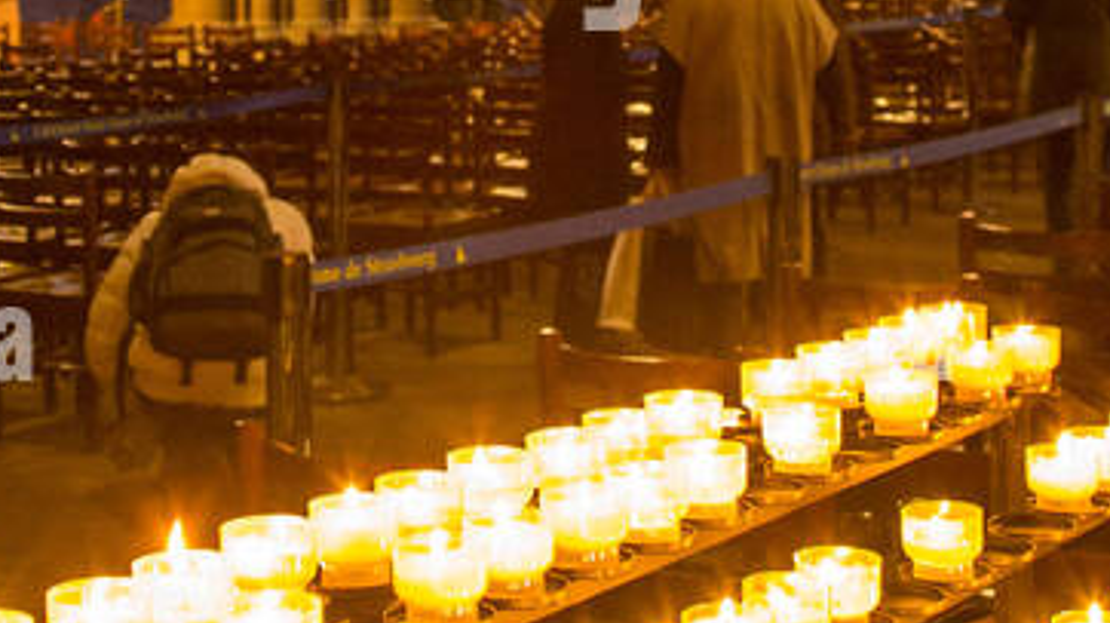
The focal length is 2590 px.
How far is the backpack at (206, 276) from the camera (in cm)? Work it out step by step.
Opposite edges: (209, 181), (209, 363)
Real size: about 35.2 cm
Apparent size = 363 - 181 = 182 px
Distance = focal length * real size / apparent size = 2590 * 35.2 / 182 = 500.9 cm
